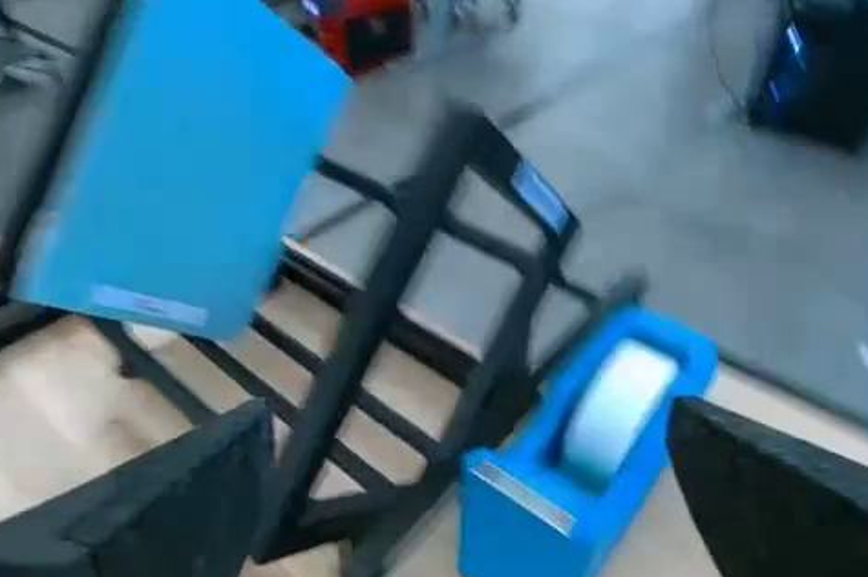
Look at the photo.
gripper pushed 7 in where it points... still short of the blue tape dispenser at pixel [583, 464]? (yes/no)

No.

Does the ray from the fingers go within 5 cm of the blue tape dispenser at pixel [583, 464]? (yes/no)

No.

